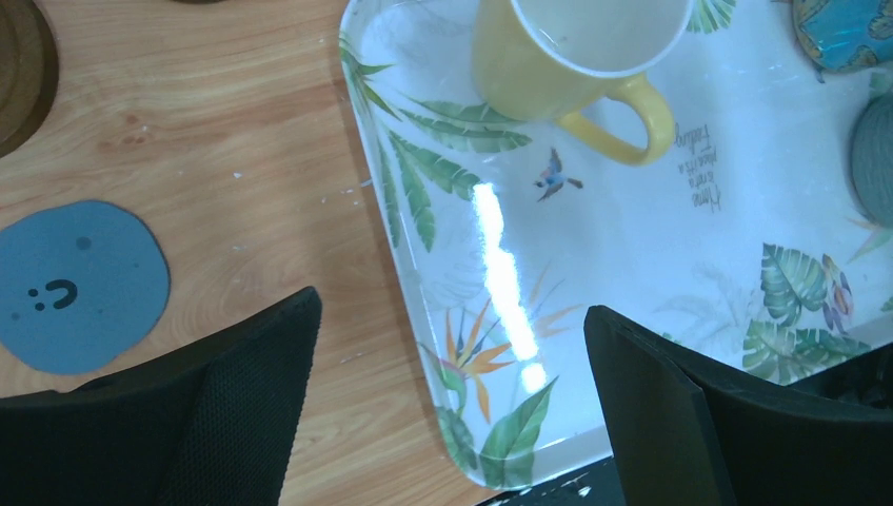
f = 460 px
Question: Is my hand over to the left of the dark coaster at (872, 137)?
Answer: Yes

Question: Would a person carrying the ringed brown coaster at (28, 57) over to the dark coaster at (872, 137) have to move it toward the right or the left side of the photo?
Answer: right

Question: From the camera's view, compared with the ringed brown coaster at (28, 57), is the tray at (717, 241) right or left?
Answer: right

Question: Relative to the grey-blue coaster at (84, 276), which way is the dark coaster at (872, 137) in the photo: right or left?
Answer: right

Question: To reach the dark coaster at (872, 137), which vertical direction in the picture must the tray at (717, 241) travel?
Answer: up

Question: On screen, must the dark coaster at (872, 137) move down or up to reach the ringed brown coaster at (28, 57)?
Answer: up

